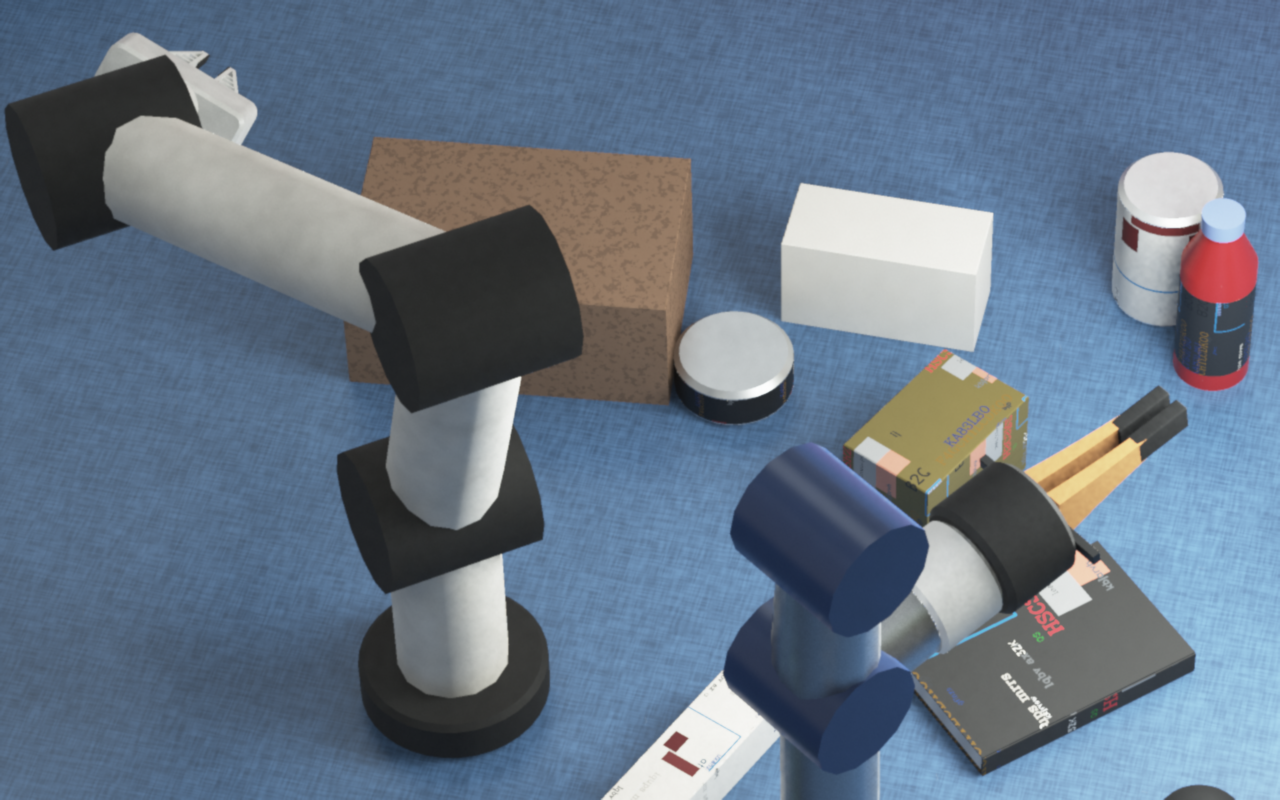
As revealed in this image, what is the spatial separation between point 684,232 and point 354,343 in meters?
0.248

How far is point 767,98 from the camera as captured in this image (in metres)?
3.792

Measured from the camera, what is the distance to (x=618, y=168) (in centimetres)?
360.5

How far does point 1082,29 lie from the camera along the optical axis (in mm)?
3834

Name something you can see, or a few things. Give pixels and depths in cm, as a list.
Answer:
- can [1157, 231]: 355.0 cm

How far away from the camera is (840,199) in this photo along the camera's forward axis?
3.605 meters

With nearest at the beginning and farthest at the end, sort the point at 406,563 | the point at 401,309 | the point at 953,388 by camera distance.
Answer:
the point at 401,309
the point at 406,563
the point at 953,388

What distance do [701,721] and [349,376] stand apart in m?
0.426

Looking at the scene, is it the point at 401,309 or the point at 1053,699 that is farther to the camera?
the point at 1053,699

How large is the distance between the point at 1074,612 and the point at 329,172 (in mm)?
693

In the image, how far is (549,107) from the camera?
12.440 ft

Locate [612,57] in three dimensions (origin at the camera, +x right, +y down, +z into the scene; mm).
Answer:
(-21, -259, 3826)

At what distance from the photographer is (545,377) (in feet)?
11.741

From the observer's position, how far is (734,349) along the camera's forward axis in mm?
3573

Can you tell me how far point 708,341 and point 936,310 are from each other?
164 mm

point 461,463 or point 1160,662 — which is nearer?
point 461,463

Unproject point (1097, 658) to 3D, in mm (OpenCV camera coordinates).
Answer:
(307, 174, 3396)

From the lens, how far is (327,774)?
337.0 cm
